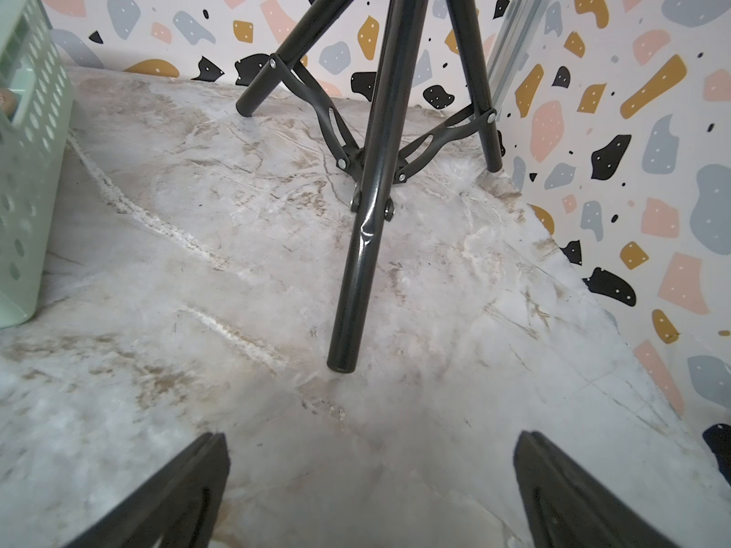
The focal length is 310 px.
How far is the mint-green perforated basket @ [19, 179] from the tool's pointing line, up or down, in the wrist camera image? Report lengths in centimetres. up 5.6
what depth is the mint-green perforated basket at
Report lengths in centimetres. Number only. 16.2
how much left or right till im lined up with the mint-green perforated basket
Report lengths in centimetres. left 18.9
